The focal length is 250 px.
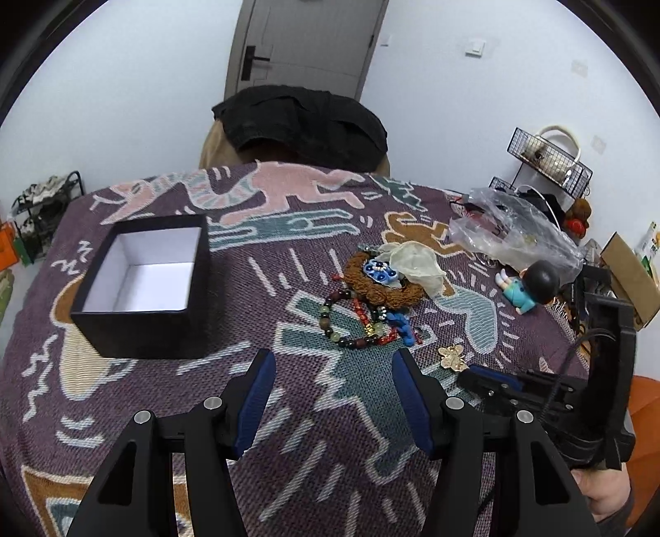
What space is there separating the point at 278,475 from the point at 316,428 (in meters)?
0.04

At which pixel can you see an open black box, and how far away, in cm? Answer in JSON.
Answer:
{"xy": [140, 285], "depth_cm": 20.4}

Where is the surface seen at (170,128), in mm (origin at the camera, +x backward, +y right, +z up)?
(-1079, -973, 956)

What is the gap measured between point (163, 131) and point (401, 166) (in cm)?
143.3

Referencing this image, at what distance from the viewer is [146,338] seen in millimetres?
143

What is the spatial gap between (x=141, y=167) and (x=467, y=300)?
5.943 ft

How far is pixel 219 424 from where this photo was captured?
0.06 metres

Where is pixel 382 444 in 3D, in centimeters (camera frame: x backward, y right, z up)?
(-16.1, 3.8, -11.7)

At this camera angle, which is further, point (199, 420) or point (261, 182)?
point (261, 182)

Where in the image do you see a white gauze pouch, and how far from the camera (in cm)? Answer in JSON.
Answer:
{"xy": [416, 264], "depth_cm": 25.8}

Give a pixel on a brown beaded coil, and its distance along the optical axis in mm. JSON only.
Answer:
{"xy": [383, 291], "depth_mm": 237}

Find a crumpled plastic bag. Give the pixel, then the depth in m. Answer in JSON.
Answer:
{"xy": [511, 231], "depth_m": 0.334}

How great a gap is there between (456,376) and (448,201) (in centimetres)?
45.3

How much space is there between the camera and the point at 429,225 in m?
0.42

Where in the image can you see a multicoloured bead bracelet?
(350, 326)

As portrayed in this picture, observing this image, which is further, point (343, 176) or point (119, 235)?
point (343, 176)

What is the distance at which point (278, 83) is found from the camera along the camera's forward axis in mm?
1156

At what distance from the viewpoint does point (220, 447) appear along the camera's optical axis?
0.05m

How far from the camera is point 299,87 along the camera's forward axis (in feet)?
1.82

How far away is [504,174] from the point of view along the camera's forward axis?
720 millimetres

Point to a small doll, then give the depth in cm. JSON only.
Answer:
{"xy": [528, 289], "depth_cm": 29.0}

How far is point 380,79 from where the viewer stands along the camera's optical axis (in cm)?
118.2

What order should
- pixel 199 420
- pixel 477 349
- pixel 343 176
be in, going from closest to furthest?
pixel 199 420
pixel 477 349
pixel 343 176
